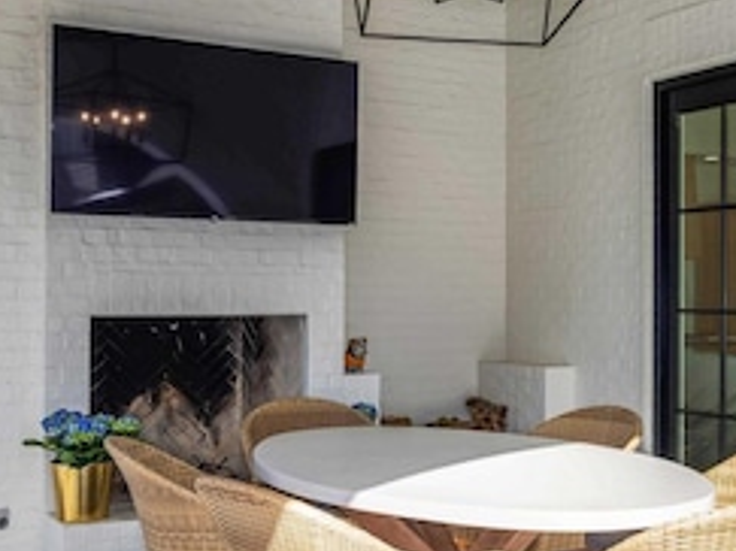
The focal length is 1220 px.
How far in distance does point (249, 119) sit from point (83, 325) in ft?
3.67

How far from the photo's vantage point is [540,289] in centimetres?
652

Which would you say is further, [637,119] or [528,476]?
[637,119]

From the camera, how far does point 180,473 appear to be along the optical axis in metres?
3.64

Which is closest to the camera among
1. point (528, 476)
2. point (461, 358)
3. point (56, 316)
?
point (528, 476)

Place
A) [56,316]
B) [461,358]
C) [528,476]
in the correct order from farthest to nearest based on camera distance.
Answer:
[461,358] > [56,316] > [528,476]

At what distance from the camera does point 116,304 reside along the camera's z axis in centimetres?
538

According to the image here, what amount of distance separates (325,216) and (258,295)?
46 centimetres

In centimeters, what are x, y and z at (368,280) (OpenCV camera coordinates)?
(1, 3, 652)

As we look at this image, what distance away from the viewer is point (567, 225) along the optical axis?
247 inches

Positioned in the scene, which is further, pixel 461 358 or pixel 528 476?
pixel 461 358

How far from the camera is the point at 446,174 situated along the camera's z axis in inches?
265

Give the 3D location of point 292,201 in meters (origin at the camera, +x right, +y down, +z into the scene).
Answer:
(-0.32, -0.33, 5.56)

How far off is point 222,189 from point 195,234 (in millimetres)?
264

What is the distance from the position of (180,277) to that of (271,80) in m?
0.95

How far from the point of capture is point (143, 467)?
3420 mm

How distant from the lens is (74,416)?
5.01 meters

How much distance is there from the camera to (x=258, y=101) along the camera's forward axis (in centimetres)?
549

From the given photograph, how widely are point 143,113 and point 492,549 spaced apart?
2.82 metres

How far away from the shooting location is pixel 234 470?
5.72 m

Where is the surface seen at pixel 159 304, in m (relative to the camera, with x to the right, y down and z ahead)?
(-0.88, 0.13, 5.44)

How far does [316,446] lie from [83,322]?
1928 millimetres
